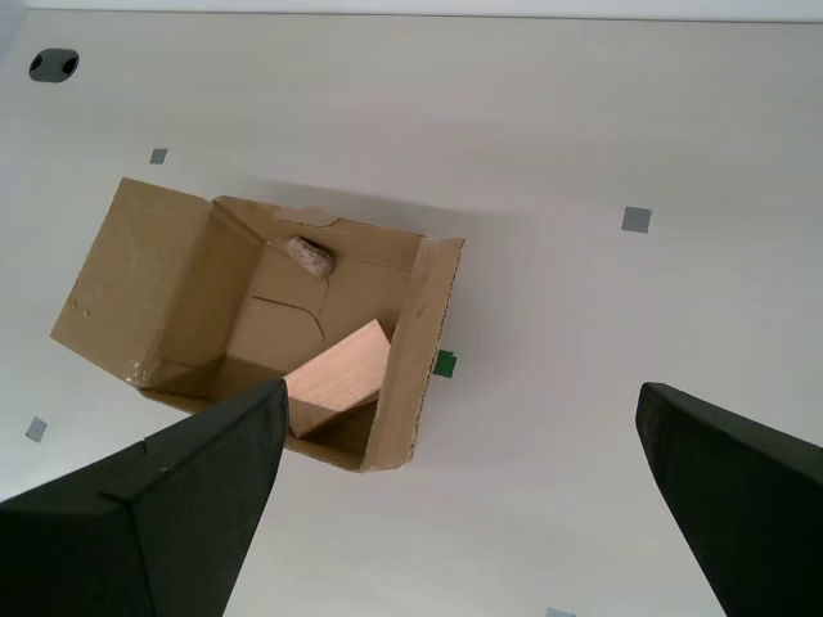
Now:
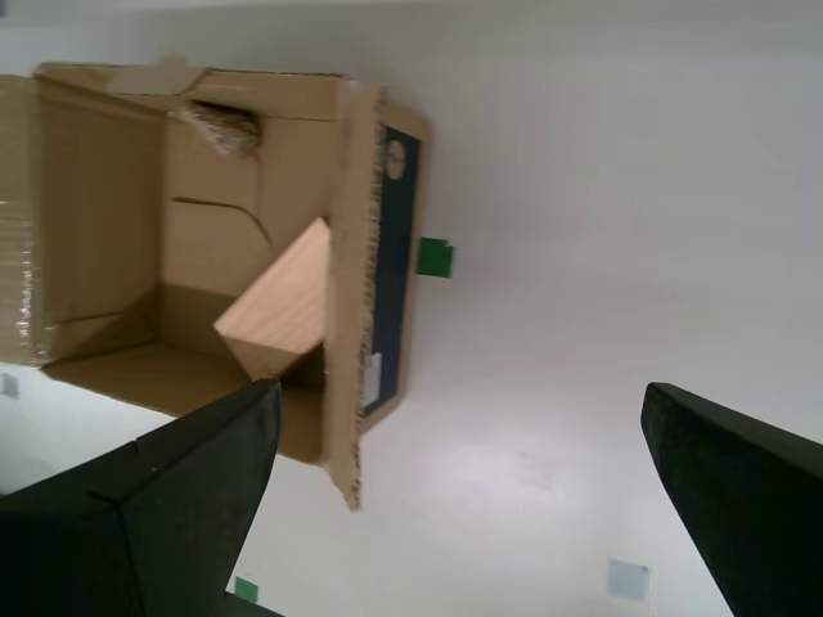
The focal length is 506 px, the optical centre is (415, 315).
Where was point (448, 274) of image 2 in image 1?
[451, 375]
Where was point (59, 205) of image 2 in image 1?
[193, 280]
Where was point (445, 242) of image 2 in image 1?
[452, 353]
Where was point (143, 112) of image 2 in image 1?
[255, 237]
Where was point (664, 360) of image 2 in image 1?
[590, 448]
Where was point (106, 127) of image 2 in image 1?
[233, 240]
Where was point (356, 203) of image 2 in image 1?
[436, 293]
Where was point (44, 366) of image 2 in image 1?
[140, 389]
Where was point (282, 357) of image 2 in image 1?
[323, 413]
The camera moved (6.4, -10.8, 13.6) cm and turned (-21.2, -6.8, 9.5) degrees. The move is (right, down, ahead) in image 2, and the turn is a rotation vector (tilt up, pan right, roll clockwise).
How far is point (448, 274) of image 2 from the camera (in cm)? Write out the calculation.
In image 1: (451, 375)
Lens distortion: small
Without the rotation = (451, 375) rotated by (21.2, 6.8, -9.5) degrees = (508, 172)
Shift in y = 172 - 274 = -102 px
Pixels from centre = 172 - 315 = -143 px
Depth = (focal length · move down - pixels from centre · move ahead) / shift = (506 · (-10.8) - (-143) · 13.6) / (-102) = (-5464.8 - (-1944.8)) / (-102) = -3520 / (-102) = 34.5 cm
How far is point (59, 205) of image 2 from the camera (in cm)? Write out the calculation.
In image 1: (193, 280)
Lens distortion: small
Without the rotation = (193, 280) rotated by (21.2, 6.8, -9.5) degrees = (228, 120)
Shift in x = 228 - 59 = 169 px
Pixels from centre = 228 - 415 = -187 px
Depth = (focal length · move right - pixels from centre · move ahead) / shift = (506 · 6.4 - (-187) · 13.6) / 169 = (3238.4 - (-2543.2)) / 169 = 5781.6 / 169 = 34.2 cm
